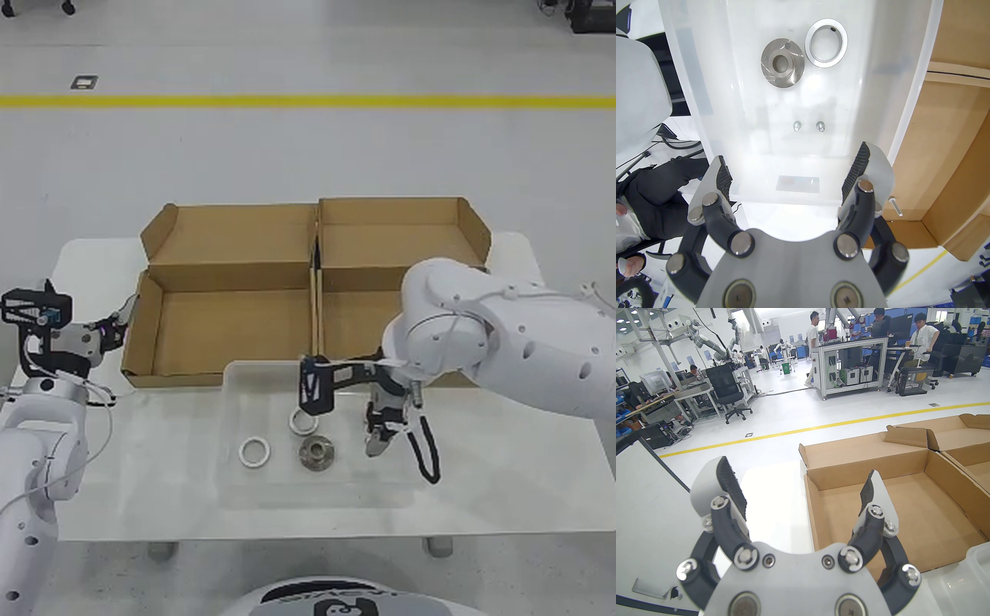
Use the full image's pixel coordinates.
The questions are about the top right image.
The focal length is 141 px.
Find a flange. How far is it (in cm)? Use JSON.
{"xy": [782, 63], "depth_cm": 16.7}
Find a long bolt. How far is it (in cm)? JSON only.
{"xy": [896, 205], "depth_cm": 27.2}
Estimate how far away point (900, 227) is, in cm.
30.6
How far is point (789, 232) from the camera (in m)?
0.393
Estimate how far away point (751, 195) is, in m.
0.184
